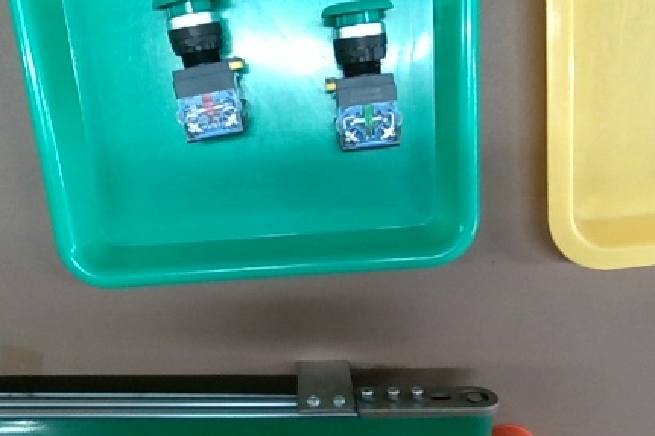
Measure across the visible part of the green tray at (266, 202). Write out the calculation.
Actual size: about 25.0 cm
Edges: (29, 98), (476, 98)
Size in the image = 476 - 29 = 447 px
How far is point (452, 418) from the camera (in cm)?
33.3
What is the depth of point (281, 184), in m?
0.365
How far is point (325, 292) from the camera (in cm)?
38.3
